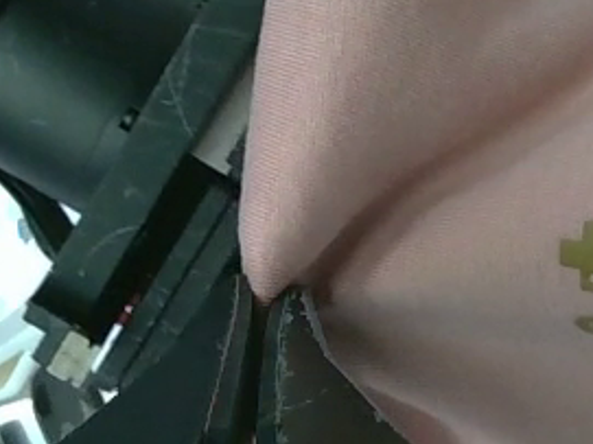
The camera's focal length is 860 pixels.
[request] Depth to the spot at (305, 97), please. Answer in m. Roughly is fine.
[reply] approximately 0.14 m
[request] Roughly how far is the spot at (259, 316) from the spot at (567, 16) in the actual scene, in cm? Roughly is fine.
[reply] approximately 8 cm
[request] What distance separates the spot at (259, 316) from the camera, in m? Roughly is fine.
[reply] approximately 0.13 m
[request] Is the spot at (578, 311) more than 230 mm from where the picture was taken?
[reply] no
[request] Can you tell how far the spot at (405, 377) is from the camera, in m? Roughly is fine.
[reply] approximately 0.15 m
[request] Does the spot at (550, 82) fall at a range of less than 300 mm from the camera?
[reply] yes
